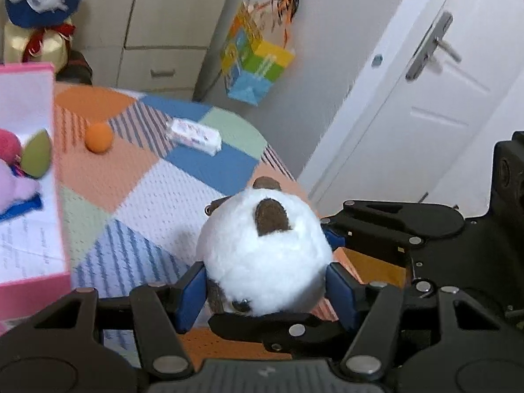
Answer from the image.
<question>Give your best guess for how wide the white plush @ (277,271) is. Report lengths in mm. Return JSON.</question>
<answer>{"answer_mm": 65}</answer>
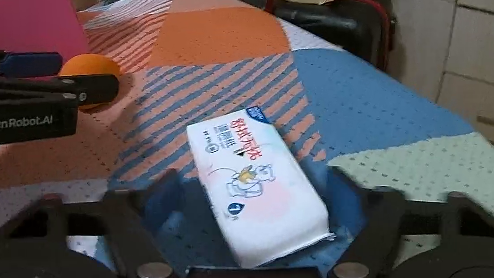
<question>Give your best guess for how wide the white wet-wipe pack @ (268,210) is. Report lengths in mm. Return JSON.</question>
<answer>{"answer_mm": 42}</answer>
